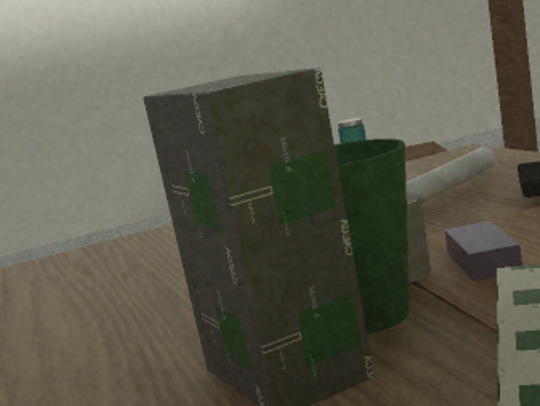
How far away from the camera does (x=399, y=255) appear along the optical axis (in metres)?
0.490

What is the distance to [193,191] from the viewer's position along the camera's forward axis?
0.422m

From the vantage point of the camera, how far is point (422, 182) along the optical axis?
771 mm

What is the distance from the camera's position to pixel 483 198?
30.25 inches

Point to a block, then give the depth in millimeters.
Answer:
(483, 249), 540 millimeters

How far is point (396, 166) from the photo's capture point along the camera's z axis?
1.559 ft

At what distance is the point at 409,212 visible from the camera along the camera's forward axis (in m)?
0.551

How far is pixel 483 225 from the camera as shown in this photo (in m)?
0.597

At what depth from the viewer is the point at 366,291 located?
48.3cm
